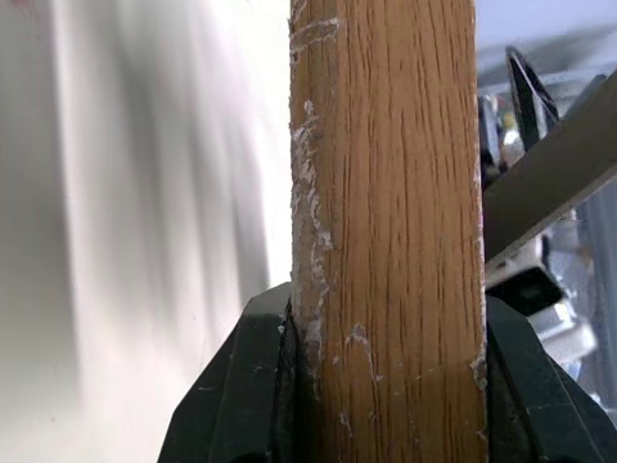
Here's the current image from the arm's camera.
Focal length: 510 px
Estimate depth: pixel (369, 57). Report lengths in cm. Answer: 7.7 centimeters.
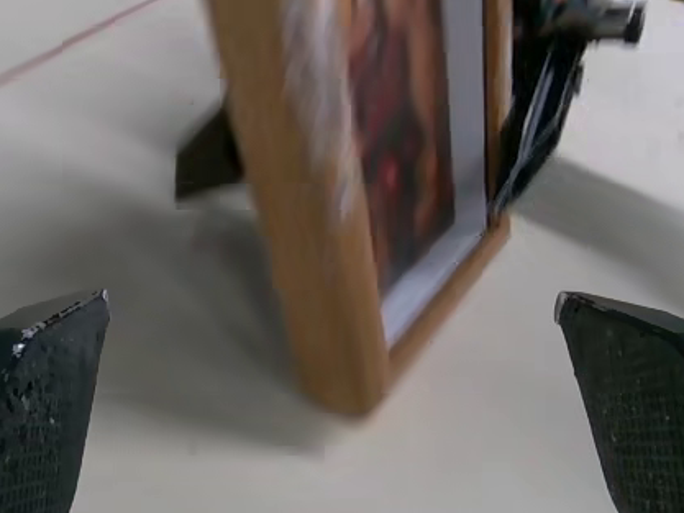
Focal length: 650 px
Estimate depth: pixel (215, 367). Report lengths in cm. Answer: 20.5 centimeters.
